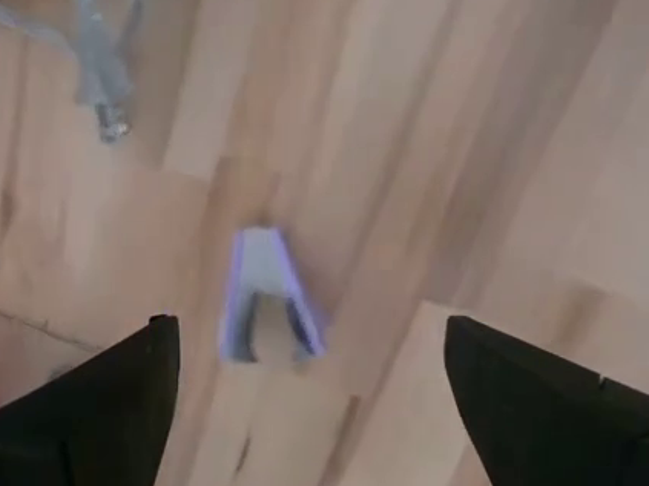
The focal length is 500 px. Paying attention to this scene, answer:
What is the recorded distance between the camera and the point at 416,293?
0.682 feet

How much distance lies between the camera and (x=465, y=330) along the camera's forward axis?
10.2cm

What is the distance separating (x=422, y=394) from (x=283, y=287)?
0.078 metres

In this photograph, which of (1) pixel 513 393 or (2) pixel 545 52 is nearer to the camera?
(1) pixel 513 393

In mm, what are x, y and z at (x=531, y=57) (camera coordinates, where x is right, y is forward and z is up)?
(74, 188, 67)

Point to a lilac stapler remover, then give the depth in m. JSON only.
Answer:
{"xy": [270, 296], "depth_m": 0.197}

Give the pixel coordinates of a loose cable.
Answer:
[92, 68]

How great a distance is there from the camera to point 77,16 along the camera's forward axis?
18.3cm

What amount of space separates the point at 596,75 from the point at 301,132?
107mm

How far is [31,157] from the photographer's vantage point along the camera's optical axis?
0.207 m

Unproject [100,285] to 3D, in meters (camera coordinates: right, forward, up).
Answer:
(-0.102, 0.216, -0.020)

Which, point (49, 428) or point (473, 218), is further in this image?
point (473, 218)

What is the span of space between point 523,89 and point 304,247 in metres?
0.101

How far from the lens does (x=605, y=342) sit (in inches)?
8.16

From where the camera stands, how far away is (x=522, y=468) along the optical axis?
83 mm

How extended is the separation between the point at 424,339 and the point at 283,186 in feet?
0.284

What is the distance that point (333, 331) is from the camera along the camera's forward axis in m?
0.214

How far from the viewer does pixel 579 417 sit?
0.232 feet
